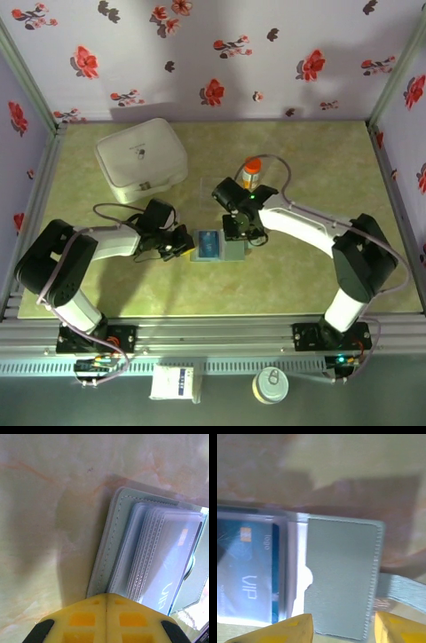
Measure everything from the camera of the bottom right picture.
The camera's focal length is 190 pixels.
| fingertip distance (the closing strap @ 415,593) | 3.5in. |
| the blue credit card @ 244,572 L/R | Left. |
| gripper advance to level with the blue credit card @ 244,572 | 2.4in. |
